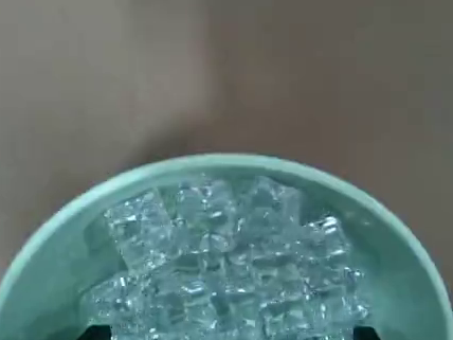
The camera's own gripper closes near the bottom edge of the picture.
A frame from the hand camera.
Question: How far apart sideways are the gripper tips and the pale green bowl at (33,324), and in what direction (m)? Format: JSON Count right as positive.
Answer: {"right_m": -0.060}

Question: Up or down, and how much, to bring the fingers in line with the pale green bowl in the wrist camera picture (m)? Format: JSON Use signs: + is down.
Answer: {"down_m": -0.016}

